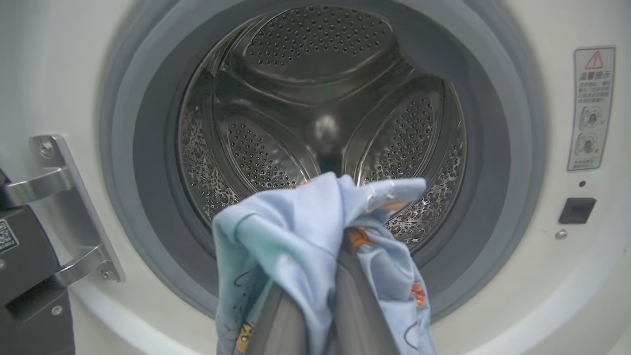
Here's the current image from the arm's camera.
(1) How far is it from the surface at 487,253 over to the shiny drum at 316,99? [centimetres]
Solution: 38.0 centimeters.
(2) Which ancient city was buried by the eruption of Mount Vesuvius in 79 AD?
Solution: Pompeii was buried by the eruption of Mount Vesuvius.
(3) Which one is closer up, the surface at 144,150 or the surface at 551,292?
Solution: The surface at 144,150.
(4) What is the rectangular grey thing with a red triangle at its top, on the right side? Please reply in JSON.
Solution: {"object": "warning label"}
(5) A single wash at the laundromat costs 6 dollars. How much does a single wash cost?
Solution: 6 dollars
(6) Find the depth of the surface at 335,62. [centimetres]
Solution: 43.9 centimeters.
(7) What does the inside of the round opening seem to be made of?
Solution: It seems to be made of shiny metal with small holes in it.
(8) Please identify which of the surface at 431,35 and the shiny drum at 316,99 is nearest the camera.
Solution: The surface at 431,35.
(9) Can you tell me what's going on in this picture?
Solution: A gripper is holding a light blue patterned cloth in front of the open door of a front-loading washing machine.
